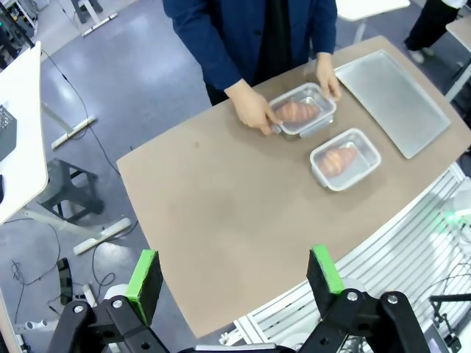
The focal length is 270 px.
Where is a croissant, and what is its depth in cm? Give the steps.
Pixel: (337, 159)
Endpoints: (329, 150), (346, 168)
Apparent size = √((346 - 329)² + (168 - 150)²) = 25 px
Actual size ≈ 7.0 cm
Depth = focal length × actual size / apparent size = 270 × 7.0 / 25 = 75.6 cm
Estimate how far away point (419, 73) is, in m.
0.84
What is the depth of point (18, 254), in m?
1.65
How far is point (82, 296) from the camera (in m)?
1.50
